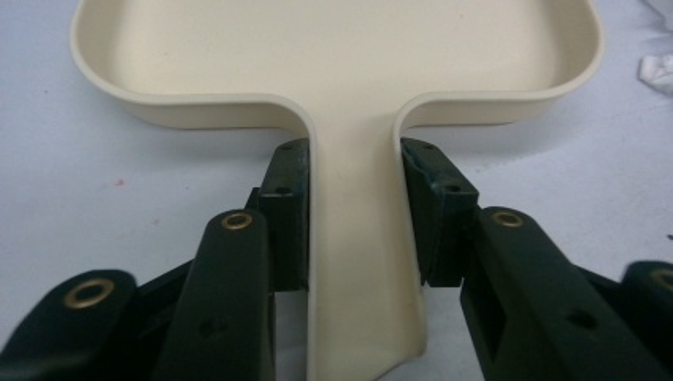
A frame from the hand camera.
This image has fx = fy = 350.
Input: How much distance lies between the surface at (x=161, y=188) and the surface at (x=348, y=135), point to point?
Output: 0.062m
Input: Estimate how far from the lens the surface at (x=215, y=84) is.
Output: 0.116m
Input: From where this photo was taken, how far away is the surface at (x=448, y=70)?
Output: 0.122m
